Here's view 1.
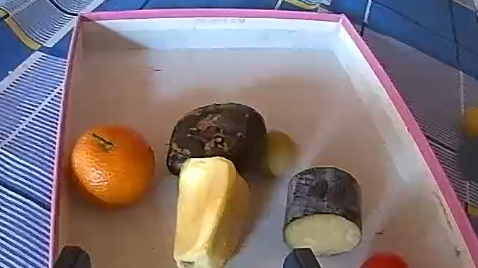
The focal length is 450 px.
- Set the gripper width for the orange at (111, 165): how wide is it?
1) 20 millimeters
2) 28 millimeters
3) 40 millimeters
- 3)
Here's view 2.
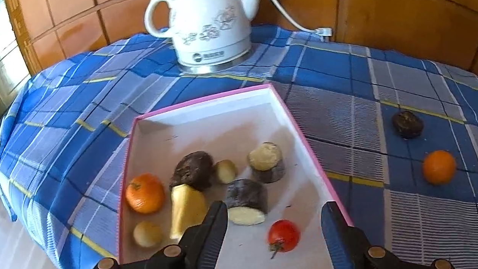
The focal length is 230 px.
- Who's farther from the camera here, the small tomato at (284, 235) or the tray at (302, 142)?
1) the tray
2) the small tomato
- 1)
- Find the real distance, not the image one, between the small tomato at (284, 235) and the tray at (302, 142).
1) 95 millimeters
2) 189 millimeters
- 1)
